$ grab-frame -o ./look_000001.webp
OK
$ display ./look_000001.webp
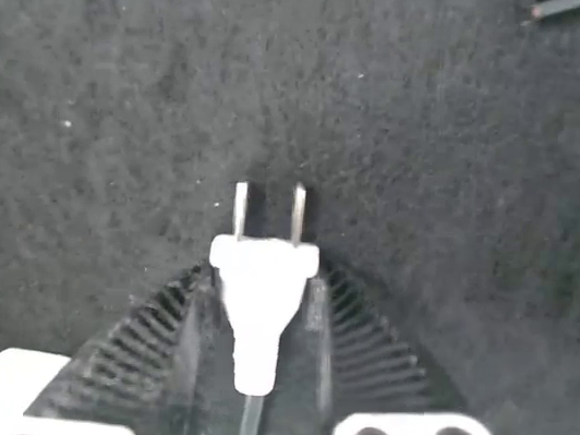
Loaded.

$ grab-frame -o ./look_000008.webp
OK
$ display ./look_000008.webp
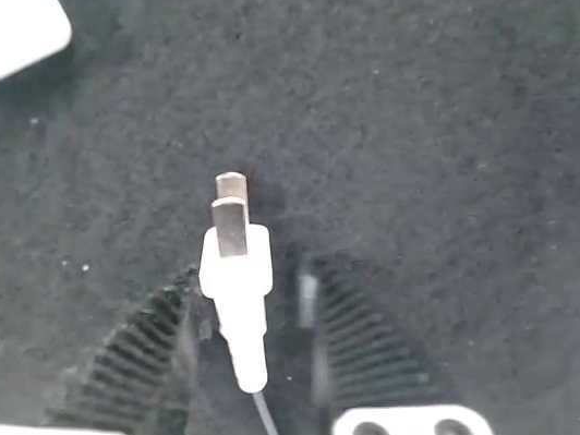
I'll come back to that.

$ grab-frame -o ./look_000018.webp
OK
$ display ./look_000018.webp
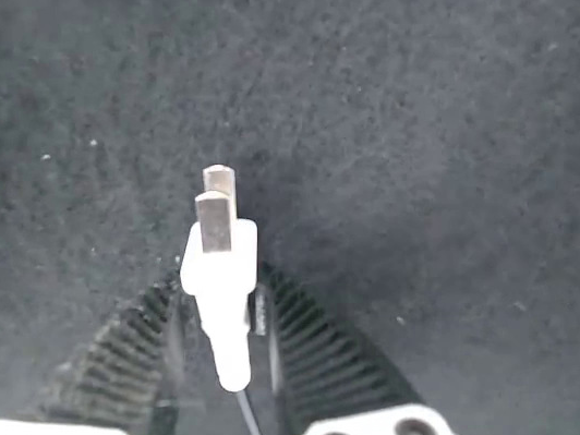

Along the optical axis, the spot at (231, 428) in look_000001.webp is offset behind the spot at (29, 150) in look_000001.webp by 3cm.
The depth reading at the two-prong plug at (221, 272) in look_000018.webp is 10cm.
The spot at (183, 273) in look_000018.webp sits 11cm from the camera.
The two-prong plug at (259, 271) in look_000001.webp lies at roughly 11cm from the camera.
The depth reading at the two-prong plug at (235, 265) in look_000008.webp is 10cm.
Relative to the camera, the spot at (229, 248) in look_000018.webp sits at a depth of 10cm.
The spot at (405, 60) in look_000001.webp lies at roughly 10cm from the camera.
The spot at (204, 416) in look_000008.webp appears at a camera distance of 13cm.
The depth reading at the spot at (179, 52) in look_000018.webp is 10cm.
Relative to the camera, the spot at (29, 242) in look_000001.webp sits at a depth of 12cm.
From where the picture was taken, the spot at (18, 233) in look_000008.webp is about 11cm away.
